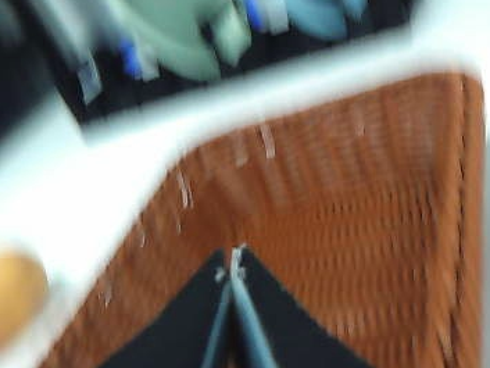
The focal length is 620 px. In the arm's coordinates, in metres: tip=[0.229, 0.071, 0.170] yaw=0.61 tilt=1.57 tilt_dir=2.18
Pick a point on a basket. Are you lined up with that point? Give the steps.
Basket: pixel (354, 195)
Spot straight below the gripper: below the picture
Offset right in the picture ≈ 0.032 m
Offset up in the picture ≈ 0.246 m
Picture right, in the arm's axes = (cos(yaw), sin(yaw)) = (cos(0.61), sin(0.61)) = (0.820, 0.573)
Picture up, in the arm's axes = (-sin(yaw), cos(yaw)) = (-0.573, 0.820)
Move = offset right × picture right + offset up × picture up = 0.032 × (0.820, 0.573) + 0.246 × (-0.573, 0.820) = (-0.115, 0.220) m
Target = tip + move = (0.229, 0.071) + (-0.115, 0.220) = (0.114, 0.291) m
Length of the move = √((-0.115)² + 0.220²) = 0.248 m
Lined up (within 0.02 m)? 0.248 ≥ 0.02, so no
